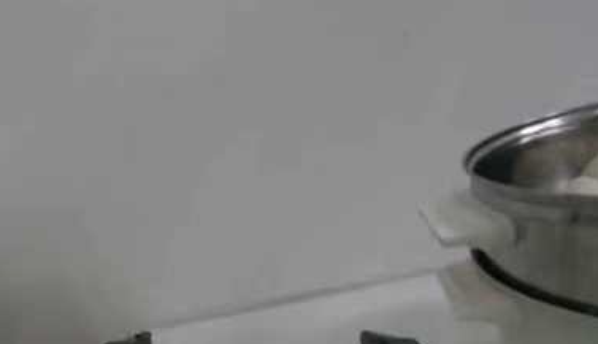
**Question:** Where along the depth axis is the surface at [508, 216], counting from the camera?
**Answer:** 35.0 cm

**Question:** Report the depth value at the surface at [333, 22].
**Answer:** 69.5 cm

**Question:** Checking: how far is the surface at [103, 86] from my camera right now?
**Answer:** 69.5 cm

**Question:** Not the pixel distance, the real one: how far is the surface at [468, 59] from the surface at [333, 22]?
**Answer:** 17.5 cm

